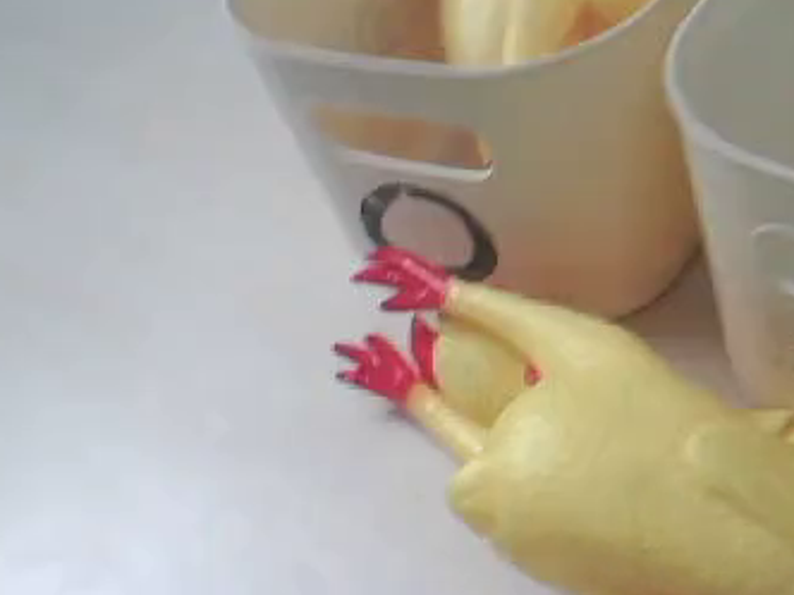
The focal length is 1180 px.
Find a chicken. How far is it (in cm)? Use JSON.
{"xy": [687, 510], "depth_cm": 33.8}
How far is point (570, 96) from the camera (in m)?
0.378
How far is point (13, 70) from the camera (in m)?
0.756
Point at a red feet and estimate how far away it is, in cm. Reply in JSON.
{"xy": [422, 285], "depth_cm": 45.0}
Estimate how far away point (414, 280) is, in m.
0.453
